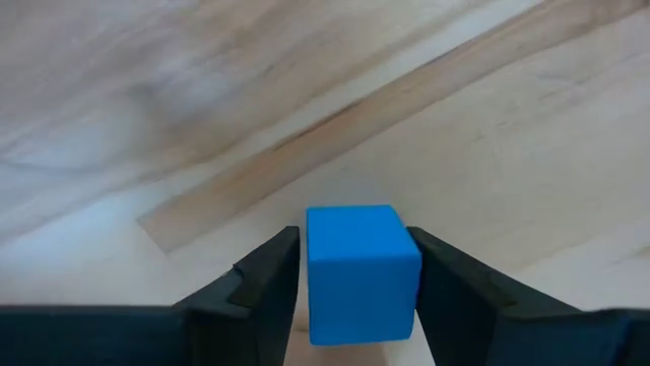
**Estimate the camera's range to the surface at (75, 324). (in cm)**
3.5 cm from the camera.

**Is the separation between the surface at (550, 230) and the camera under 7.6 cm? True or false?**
False.

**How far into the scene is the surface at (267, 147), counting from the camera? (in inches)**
The camera is 4.4 in from the surface at (267, 147).

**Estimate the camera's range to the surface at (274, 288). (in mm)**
Roughly 70 mm.

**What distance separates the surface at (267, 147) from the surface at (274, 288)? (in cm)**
Somewhere around 5.5 cm.

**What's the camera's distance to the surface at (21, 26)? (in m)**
0.094 m from the camera.

